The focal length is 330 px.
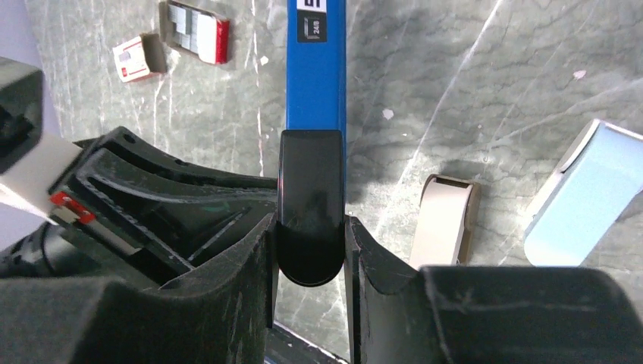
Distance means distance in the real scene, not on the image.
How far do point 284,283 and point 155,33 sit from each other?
0.929 feet

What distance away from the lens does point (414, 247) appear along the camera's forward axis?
17.9cm

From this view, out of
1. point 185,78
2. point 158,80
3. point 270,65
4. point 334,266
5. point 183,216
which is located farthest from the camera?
point 158,80

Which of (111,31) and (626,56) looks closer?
(626,56)

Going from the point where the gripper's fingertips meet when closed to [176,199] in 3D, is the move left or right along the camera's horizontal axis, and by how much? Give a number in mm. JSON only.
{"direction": "left", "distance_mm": 77}

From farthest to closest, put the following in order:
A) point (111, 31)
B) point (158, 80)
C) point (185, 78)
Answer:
1. point (111, 31)
2. point (158, 80)
3. point (185, 78)

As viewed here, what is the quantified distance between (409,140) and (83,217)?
183 mm

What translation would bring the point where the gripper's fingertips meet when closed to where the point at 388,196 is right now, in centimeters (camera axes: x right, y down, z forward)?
(4.8, -0.8, 7.7)

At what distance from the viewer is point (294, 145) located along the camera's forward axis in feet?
0.44

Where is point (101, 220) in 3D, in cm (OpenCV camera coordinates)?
(-11.4, 2.0, 16.4)

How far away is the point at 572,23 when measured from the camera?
0.15m

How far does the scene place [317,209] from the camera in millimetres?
132

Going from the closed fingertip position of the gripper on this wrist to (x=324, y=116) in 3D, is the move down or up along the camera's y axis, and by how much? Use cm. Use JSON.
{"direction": "up", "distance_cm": 4.5}

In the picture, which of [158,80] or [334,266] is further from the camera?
[158,80]

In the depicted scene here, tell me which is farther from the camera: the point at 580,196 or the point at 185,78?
the point at 185,78

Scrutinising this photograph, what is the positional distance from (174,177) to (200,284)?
5.74 inches

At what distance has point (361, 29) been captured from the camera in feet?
0.67

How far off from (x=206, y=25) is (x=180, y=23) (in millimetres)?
45

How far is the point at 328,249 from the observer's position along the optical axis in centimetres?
13.2

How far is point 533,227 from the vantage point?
146 millimetres

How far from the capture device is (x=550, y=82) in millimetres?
157

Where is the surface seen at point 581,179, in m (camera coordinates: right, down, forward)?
(0.103, 0.000, 0.132)

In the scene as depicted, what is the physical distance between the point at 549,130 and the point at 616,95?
0.093ft

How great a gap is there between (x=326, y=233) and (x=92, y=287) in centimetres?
9.9

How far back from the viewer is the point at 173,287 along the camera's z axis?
2.70 inches

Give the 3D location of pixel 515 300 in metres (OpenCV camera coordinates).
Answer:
(0.018, 0.012, 0.032)

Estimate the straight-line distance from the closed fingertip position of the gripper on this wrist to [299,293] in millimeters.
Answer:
184
